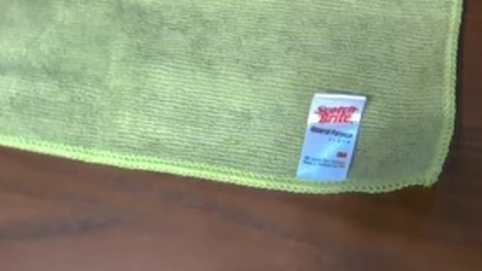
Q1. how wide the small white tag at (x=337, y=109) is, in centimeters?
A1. 1.9 cm

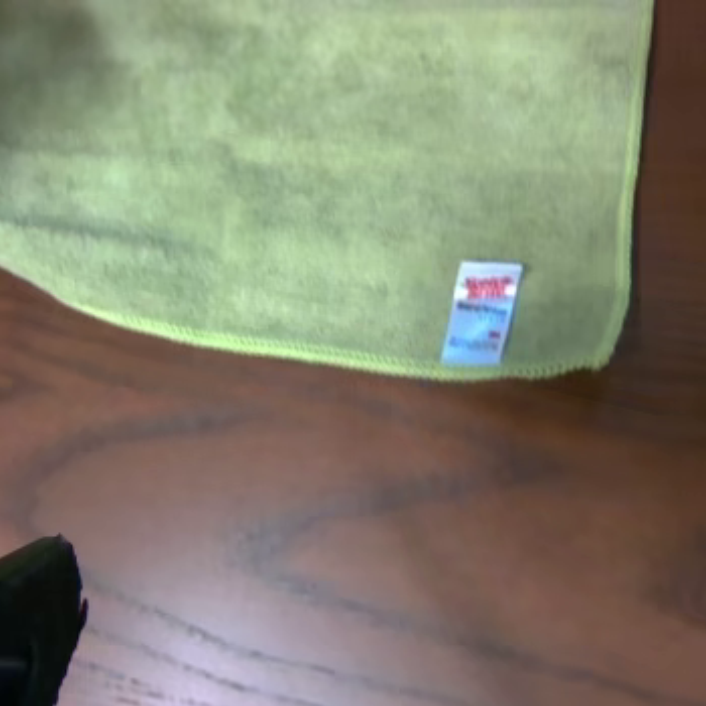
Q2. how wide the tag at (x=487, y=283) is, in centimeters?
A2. 2.0 cm

